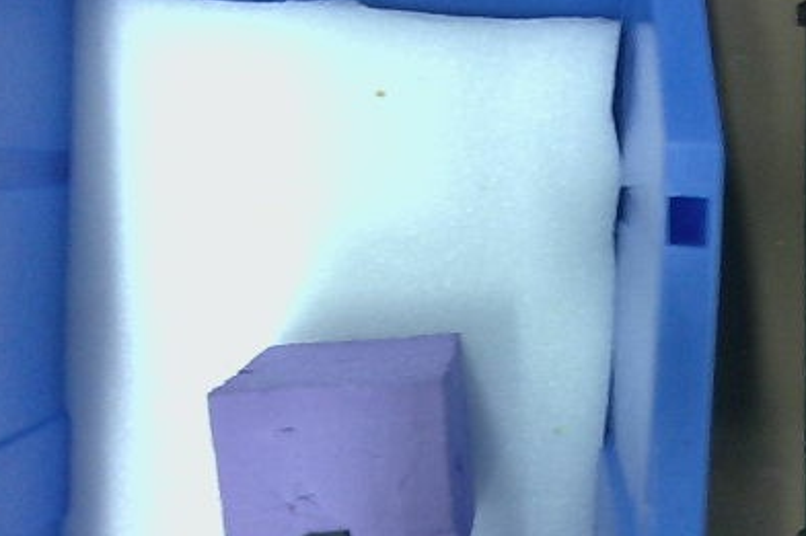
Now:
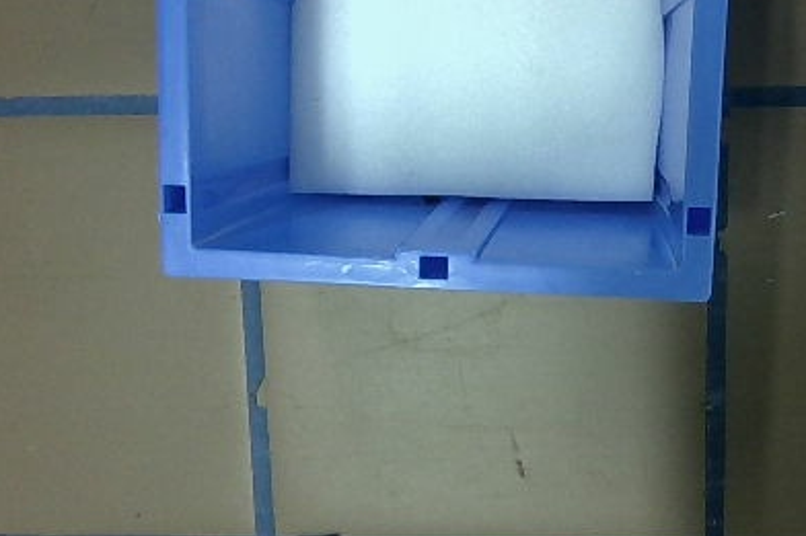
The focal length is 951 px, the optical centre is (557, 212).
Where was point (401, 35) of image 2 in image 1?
out of view
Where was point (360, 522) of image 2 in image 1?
out of view
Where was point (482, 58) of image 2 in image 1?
out of view
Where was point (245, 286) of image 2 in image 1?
out of view
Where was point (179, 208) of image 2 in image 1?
out of view
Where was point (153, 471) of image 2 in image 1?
out of view
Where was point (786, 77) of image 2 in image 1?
out of view
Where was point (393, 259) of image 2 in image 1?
out of view
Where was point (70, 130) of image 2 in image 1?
out of view
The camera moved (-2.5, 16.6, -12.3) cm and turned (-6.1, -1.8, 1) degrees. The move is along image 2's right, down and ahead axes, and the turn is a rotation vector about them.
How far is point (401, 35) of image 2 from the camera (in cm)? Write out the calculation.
Match in image 1: out of view, so can't triangulate
Estimated depth ≈ 44.2 cm
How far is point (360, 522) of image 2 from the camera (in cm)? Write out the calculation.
Match in image 1: out of view, so can't triangulate
Estimated depth ≈ 52.4 cm
